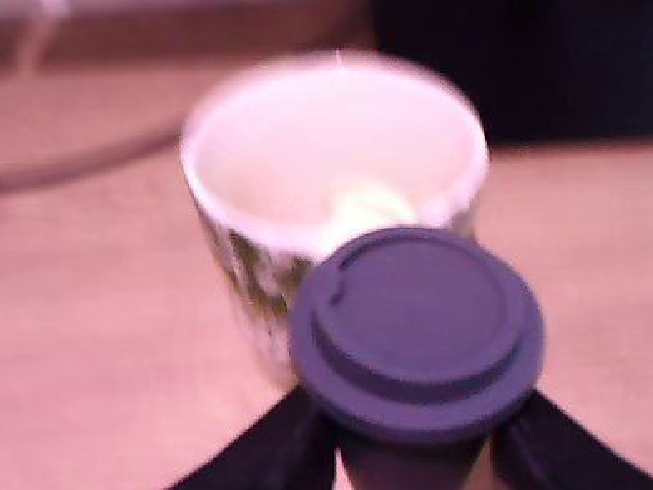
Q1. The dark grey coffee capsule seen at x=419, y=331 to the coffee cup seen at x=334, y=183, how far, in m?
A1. The segment joining the dark grey coffee capsule seen at x=419, y=331 and the coffee cup seen at x=334, y=183 has a length of 0.161 meters.

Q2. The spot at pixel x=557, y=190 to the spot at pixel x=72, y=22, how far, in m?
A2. The segment joining the spot at pixel x=557, y=190 and the spot at pixel x=72, y=22 has a length of 0.278 meters.

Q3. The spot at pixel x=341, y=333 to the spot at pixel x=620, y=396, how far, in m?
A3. The segment joining the spot at pixel x=341, y=333 and the spot at pixel x=620, y=396 has a length of 0.163 meters.

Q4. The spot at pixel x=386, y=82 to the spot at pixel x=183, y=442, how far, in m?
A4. The segment joining the spot at pixel x=386, y=82 and the spot at pixel x=183, y=442 has a length of 0.126 meters.

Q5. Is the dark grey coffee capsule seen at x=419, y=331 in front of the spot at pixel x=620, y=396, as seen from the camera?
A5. Yep.

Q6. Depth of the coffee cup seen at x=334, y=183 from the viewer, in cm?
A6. Seen from the camera, the coffee cup seen at x=334, y=183 lies at a depth of 25.8 centimeters.

